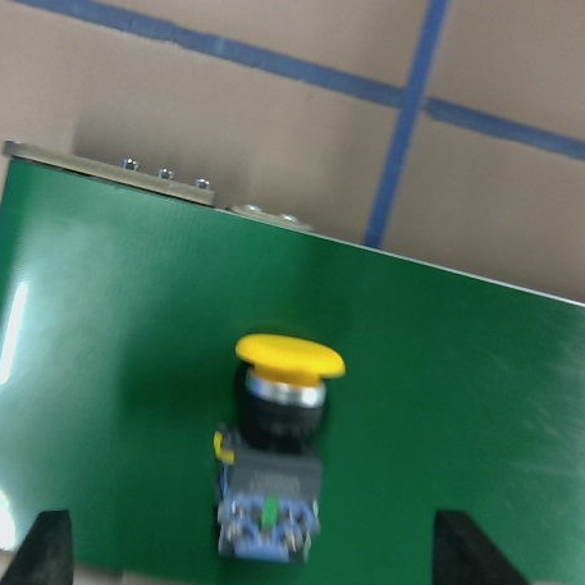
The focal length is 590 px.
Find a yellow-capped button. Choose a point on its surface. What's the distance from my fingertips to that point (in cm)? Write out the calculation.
Where the fingertips would meet: pixel (258, 522), depth ≈ 16.0 cm
Yellow-capped button: pixel (295, 361), depth ≈ 22.1 cm
Ahead = object depth - fingertip depth = 22.1 - 16.0 = 6.1 cm
Right of the fingertips ≈ 1.9 cm
Down from the fingertips ≈ -3.8 cm
Straight-line distance = √(ahead² + right² + down²) = √(6.1² + 1.9² + (-3.8)²) = 7.4 cm
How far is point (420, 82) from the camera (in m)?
0.292
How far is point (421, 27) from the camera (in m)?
0.289
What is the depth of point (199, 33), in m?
0.283
